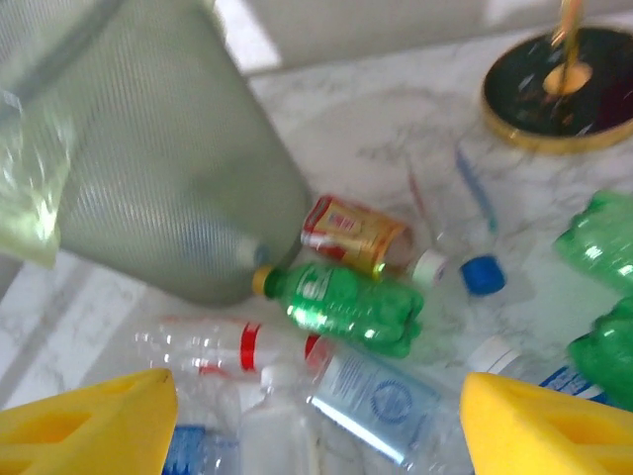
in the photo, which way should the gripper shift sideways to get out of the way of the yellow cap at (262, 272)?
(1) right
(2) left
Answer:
(1)
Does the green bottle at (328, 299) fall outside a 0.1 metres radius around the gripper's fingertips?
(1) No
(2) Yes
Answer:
(2)
